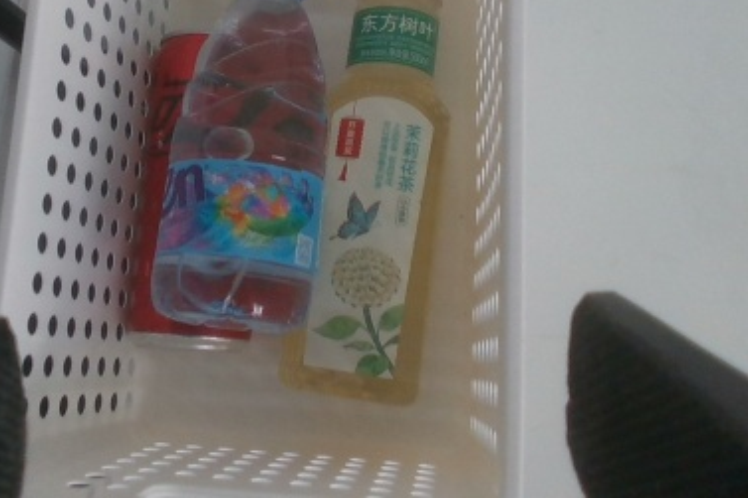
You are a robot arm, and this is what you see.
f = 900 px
<question>The location of the colourful label at [243, 207]: how do I move the red soda can at [171, 74] there, using the camera's left/right, up/down and forward/back? Answer in meters. Count right and up and forward as positive. Format: JSON</question>
<answer>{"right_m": 0.039, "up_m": -0.057, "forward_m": -0.103}</answer>
<question>Would a finger opening of 0.08 m be wide enough for the colourful label at [243, 207]? Format: JSON</question>
<answer>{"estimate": true}</answer>
